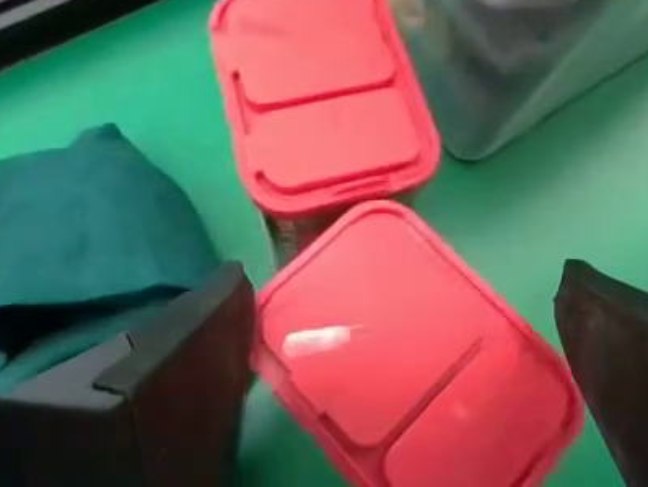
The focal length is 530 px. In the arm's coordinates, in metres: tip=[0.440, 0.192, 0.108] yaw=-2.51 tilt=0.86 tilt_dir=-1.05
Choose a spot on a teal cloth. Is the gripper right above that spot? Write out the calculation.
Teal cloth: pixel (8, 253)
Going straight down, the gripper lands at: (401, 295)
Offset right in the picture ~ -0.102 m
Offset up in the picture ~ 0.021 m
Picture right, in the arm's axes = (cos(yaw), sin(yaw)) = (cos(-2.51), sin(-2.51)) = (-0.807, -0.590)
Picture up, in the arm's axes = (-sin(yaw), cos(yaw)) = (0.590, -0.807)
Move = offset right * picture right + offset up * picture up = -0.102 * (-0.807, -0.590) + 0.021 * (0.590, -0.807) = (0.095, 0.043) m
Goal = tip + move = (0.440, 0.192) + (0.095, 0.043) = (0.535, 0.235) m
Length of the move = sqrt(0.095**2 + 0.043**2) = 0.104 m
Lined up (within 0.02 m)? 0.104 >= 0.02, so no
